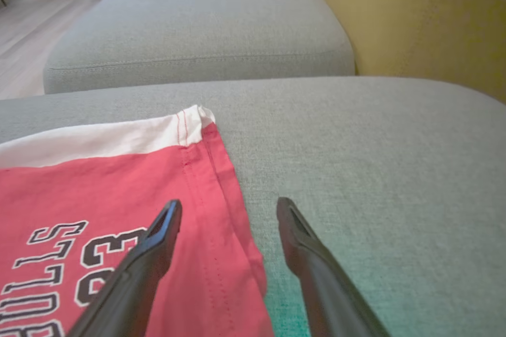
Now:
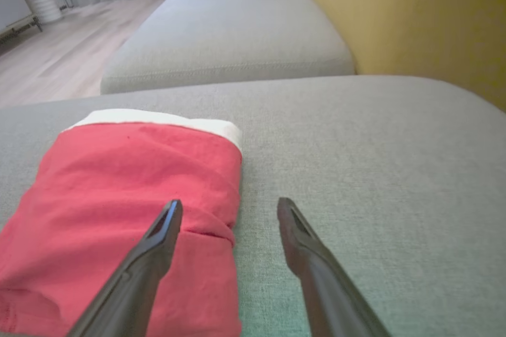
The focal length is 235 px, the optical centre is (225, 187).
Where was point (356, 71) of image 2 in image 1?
[357, 64]
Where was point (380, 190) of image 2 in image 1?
[420, 308]
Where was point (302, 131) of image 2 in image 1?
[292, 178]
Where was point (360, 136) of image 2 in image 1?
[380, 190]
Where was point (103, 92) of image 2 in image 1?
[46, 87]
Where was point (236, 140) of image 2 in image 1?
hidden
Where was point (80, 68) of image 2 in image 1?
[45, 48]
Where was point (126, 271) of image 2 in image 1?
on the gripper
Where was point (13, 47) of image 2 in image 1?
out of view
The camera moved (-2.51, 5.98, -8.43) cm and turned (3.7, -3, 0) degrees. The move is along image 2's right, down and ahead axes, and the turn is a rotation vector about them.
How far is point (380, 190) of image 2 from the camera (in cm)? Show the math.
Match in image 1: (420, 308)
Lens distortion: too large to triangulate
Depth by eye ≈ 18.0 cm
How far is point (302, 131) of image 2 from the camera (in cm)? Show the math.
Match in image 1: (292, 178)
Lens distortion: small
Corrected for the turn = (292, 178) rotated by (-3.7, 3, 0) degrees = (305, 193)
Shift in y = 193 - 131 = 62 px
Pixels from centre = 193 - 187 = 6 px
Depth = (focal length · move down - pixels from centre · move ahead) / shift = (235 · 5.98 - 6 · (-8.43)) / 62 = (1405.3 - (-50.58)) / 62 = 1455.88 / 62 = 23.5 cm
